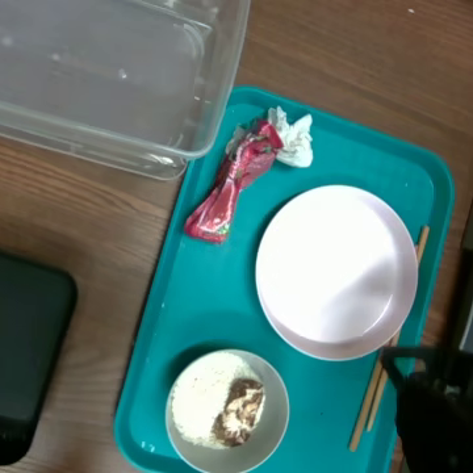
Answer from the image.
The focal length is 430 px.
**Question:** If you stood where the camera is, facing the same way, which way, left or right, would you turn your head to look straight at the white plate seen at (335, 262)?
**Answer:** right

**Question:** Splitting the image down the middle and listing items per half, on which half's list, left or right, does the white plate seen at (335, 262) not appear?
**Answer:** left

